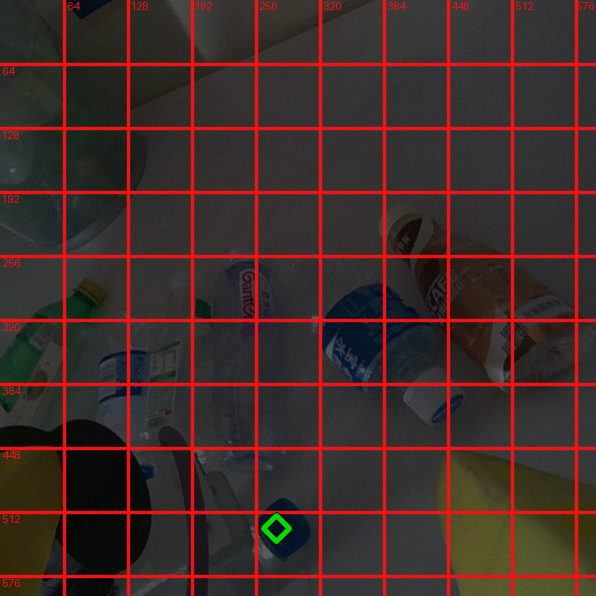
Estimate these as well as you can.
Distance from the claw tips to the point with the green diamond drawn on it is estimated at 24 centimeters.
